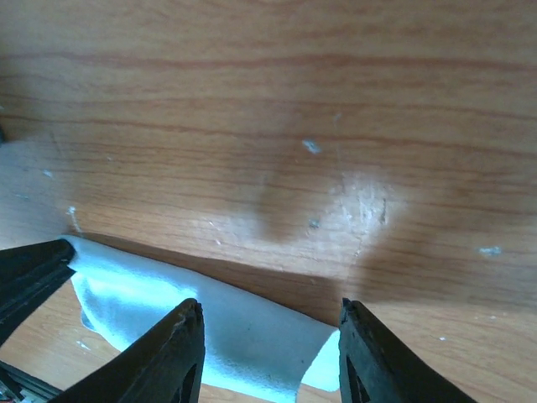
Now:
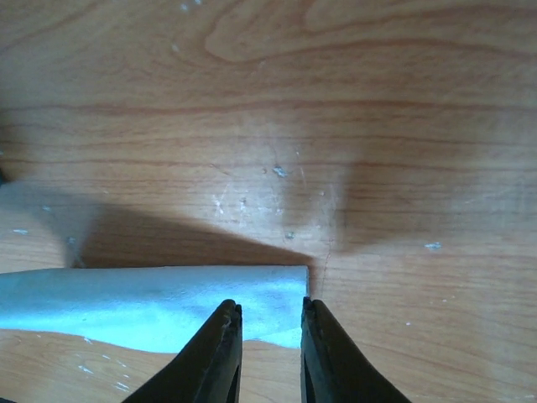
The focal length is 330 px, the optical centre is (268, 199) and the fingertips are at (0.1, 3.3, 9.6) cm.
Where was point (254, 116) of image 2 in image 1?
[287, 74]
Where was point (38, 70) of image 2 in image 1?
[40, 9]
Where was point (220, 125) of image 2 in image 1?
[244, 84]
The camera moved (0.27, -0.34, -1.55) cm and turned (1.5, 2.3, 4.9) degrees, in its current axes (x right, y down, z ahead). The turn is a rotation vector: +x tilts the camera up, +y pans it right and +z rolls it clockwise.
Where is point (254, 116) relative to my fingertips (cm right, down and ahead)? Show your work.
In image 1: (287, 74)
Lens distortion: small
With the camera's turn undone = (287, 74) rotated by (-1.5, -2.3, -4.9) degrees = (263, 83)
Disparity in y = 83 - 116 = -33 px
Pixels from centre = 83 - 199 = -116 px
Depth = (focal length × move down - pixels from centre × move ahead) / disparity = (330 × (-0.34) - (-116) × (-1.55)) / (-33) = (-112.2 - 179.8) / (-33) = -292 / (-33) = 8.8 cm
Right of the camera = (x - centre x) × depth / focal length = (254 - 268) × 8.8 / 330 = -0.4 cm
Down from the camera = (y - centre y) × depth / focal length = (116 - 199) × 8.8 / 330 = -2.2 cm
From the fingertips = (right, down, depth) - fingertips = (-0.4, -2.2, 8.8) - (0.1, 3.3, 9.6) = (-0.5, -5.5, -0.8) cm
Between the fingers? no
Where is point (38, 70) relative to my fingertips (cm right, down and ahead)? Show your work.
In image 1: (40, 9)
Lens distortion: small
With the camera's turn undone = (40, 9) rotated by (-1.5, -2.3, -4.9) degrees = (8, 36)
Disparity in y = 36 - 70 = -34 px
Pixels from centre = 36 - 199 = -163 px
Depth = (focal length × move down - pixels from centre × move ahead) / disparity = (330 × (-0.34) - (-163) × (-1.55)) / (-34) = (-112.2 - 252.65) / (-34) = -364.85 / (-34) = 10.7 cm
Right of the camera ≈ -7.6 cm
Down from the camera ≈ -4.3 cm
From the fingertips = (right, down, depth) - fingertips = (-7.6, -4.3, 10.7) - (0.1, 3.3, 9.6) = (-7.7, -7.6, 1.1) cm
Between the fingers? no
